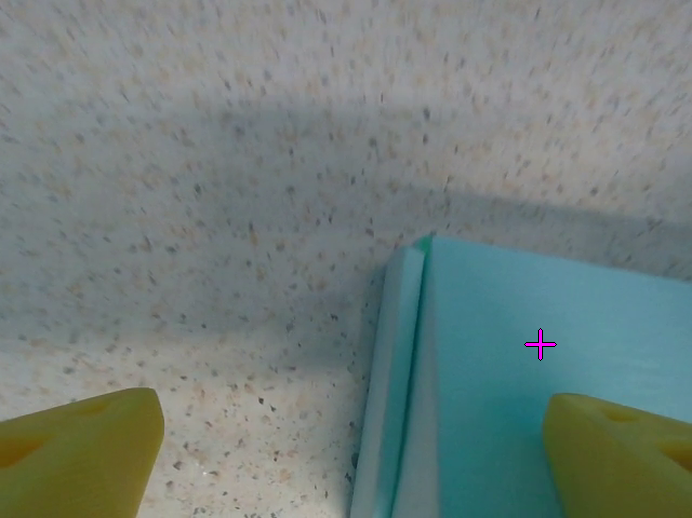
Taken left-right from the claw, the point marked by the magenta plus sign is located five centimetres right.
